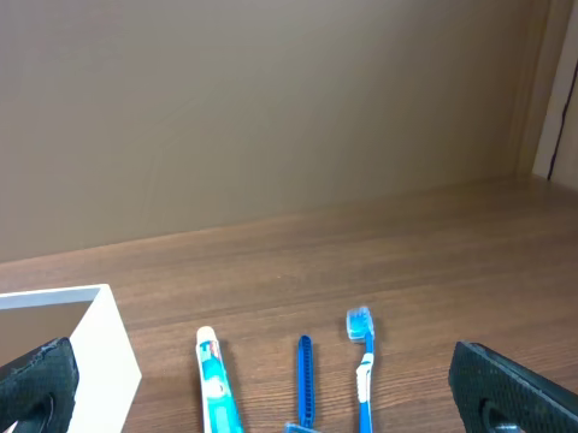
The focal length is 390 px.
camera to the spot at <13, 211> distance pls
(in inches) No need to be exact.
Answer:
Approximately 22 inches.
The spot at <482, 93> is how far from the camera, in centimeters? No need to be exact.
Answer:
About 63 centimeters from the camera.
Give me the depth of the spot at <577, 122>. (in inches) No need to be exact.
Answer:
Estimated at 25 inches.
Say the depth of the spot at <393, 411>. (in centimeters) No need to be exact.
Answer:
It's roughly 30 centimeters from the lens.
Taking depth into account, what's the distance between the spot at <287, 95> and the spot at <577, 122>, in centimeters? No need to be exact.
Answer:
roughly 46 centimeters
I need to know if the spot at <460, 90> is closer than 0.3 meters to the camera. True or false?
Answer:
False
